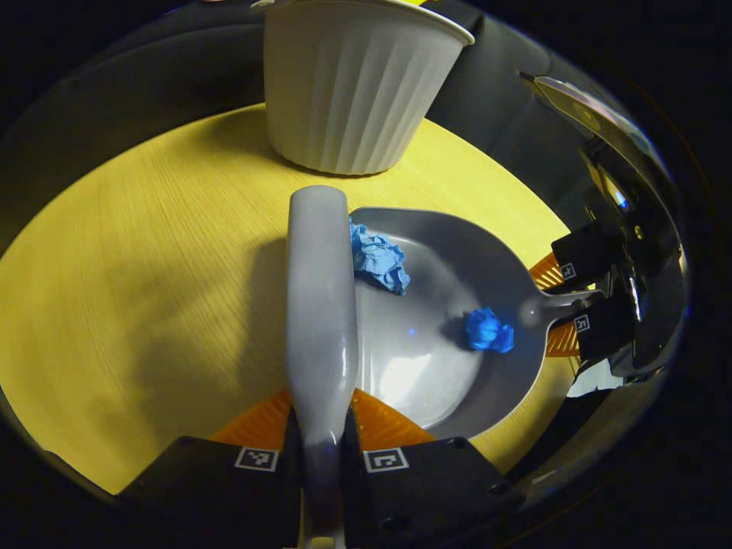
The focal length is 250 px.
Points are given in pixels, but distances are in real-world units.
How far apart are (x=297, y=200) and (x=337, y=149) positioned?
0.132m

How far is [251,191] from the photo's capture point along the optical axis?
0.718ft

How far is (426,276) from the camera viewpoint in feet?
0.668

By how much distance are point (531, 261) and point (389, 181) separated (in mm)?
220

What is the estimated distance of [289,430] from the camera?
8.3cm

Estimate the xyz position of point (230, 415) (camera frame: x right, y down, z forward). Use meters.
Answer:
(-0.087, 0.111, 0.121)

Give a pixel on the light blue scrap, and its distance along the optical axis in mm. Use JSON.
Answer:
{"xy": [379, 259], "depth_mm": 180}

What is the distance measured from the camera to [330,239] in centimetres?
12.5

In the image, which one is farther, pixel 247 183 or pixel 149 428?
pixel 247 183

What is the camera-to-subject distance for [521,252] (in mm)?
275

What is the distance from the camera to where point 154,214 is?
0.175 m

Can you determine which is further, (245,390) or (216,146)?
(216,146)

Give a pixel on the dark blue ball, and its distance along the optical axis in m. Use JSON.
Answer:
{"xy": [488, 329], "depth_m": 0.176}

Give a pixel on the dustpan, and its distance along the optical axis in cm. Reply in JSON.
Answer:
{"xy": [438, 366], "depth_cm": 17.4}

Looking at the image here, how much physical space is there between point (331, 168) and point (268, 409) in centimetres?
25.5

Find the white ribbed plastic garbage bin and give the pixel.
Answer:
(354, 84)

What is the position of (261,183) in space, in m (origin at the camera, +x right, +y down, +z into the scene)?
(-0.108, -0.113, 0.227)

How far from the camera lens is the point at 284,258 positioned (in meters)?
0.191

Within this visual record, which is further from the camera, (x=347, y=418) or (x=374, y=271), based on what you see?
(x=374, y=271)

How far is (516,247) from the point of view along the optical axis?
0.276 m

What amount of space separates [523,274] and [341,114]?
0.741ft

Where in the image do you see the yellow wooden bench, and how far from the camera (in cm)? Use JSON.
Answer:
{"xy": [126, 297], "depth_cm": 13.1}
